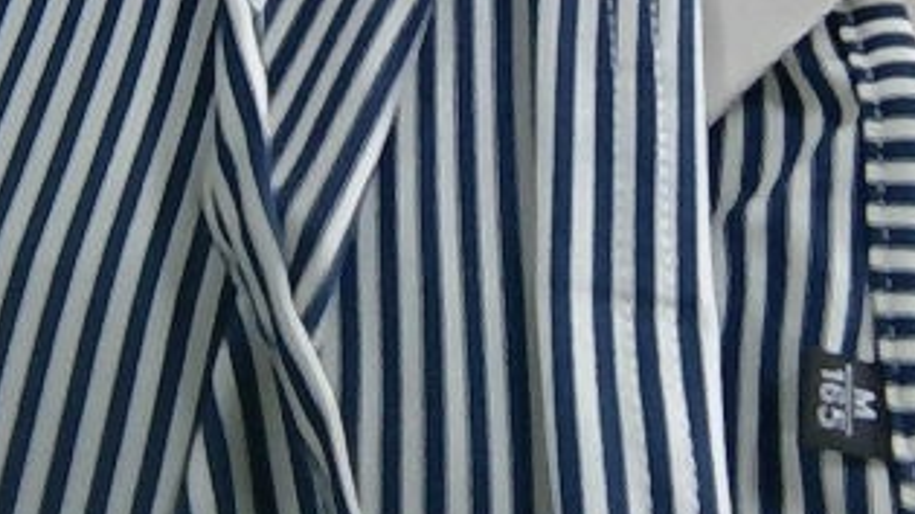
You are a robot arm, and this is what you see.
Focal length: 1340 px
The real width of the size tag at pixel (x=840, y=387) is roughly 0.012 metres.
